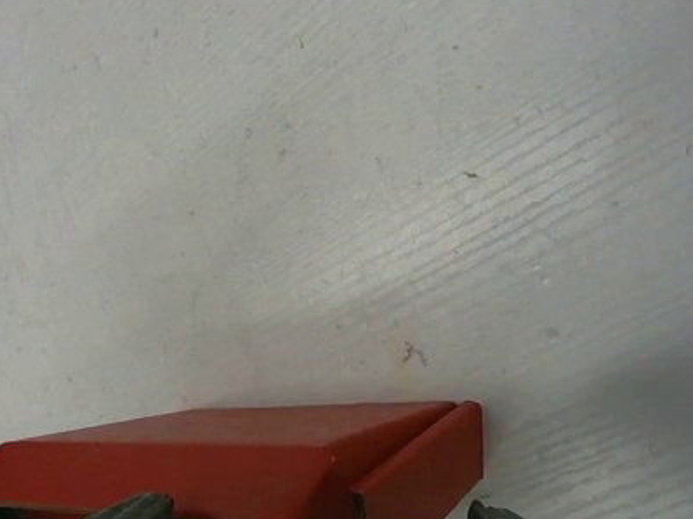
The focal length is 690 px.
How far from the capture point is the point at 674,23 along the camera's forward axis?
17.4cm

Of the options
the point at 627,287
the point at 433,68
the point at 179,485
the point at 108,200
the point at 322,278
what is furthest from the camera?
the point at 108,200

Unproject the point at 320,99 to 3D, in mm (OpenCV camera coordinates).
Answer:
(-9, -53, 224)

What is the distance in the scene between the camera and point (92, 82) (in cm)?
27.3

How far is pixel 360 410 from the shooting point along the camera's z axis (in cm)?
19.8

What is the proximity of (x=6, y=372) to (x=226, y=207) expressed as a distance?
6.00 inches

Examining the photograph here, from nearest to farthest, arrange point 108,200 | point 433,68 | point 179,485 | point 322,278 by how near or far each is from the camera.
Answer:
point 179,485
point 433,68
point 322,278
point 108,200

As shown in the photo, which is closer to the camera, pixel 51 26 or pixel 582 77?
pixel 582 77

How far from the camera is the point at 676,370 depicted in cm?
18.0

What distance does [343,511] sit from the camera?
13.6cm

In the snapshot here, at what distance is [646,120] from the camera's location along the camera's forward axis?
0.178 meters

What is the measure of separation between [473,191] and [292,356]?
0.085 metres

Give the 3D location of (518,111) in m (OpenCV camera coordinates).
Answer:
(0.048, -0.042, 0.194)

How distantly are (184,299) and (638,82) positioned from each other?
0.557 ft

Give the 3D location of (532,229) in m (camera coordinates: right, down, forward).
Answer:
(0.052, -0.008, 0.195)

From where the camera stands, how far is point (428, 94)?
20.6 cm

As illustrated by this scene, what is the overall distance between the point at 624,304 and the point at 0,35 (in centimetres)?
28.1

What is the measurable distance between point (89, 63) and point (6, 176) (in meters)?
0.072

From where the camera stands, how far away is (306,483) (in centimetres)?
13.3

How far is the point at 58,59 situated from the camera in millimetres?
282

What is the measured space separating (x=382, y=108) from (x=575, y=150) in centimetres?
6.0

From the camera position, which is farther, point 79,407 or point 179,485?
point 79,407

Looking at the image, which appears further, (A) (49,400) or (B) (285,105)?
(A) (49,400)
